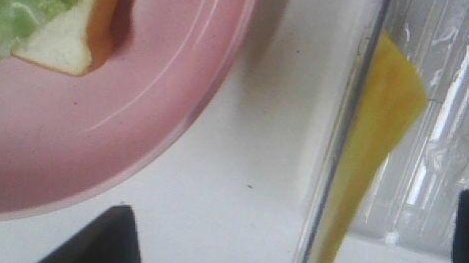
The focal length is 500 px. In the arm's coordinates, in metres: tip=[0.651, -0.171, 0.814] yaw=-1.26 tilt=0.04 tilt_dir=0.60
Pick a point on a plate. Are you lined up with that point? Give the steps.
Plate: at (167, 63)
Going straight down, the gripper lands at: (286, 131)
Offset right in the picture ≈ -0.040 m
Offset up in the picture ≈ 0.026 m
Picture right, in the arm's axes = (cos(yaw), sin(yaw)) = (cos(-1.26), sin(-1.26)) = (0.306, -0.952)
Picture up, in the arm's axes = (-sin(yaw), cos(yaw)) = (0.952, 0.306)
Move = offset right · picture right + offset up · picture up = -0.040 · (0.306, -0.952) + 0.026 · (0.952, 0.306) = (0.013, 0.046) m
Goal = tip + move = (0.651, -0.171) + (0.013, 0.046) = (0.664, -0.125) m
Distance to move = √(0.013² + 0.046²) = 0.048 m
Lined up (within 0.02 m)? 0.048 ≥ 0.02, so no
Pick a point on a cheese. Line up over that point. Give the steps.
Cheese: at (369, 153)
Going straight down, the gripper lands at: (286, 131)
Offset right in the picture ≈ 0.016 m
Offset up in the picture ≈ 0.025 m (as if seen from straight overhead; perspective puts the point's pixel below the landing spot)
Picture right, in the arm's axes = (cos(yaw), sin(yaw)) = (cos(-1.26), sin(-1.26)) = (0.306, -0.952)
Picture up, in the arm's axes = (-sin(yaw), cos(yaw)) = (0.952, 0.306)
Move = offset right · picture right + offset up · picture up = 0.016 · (0.306, -0.952) + 0.025 · (0.952, 0.306) = (0.029, -0.008) m
Goal = tip + move = (0.651, -0.171) + (0.029, -0.008) = (0.680, -0.179) m
Distance to move = √(0.029² + (-0.008)²) = 0.030 m
Lined up before moving (within 0.02 m)? 0.030 ≥ 0.02, so no
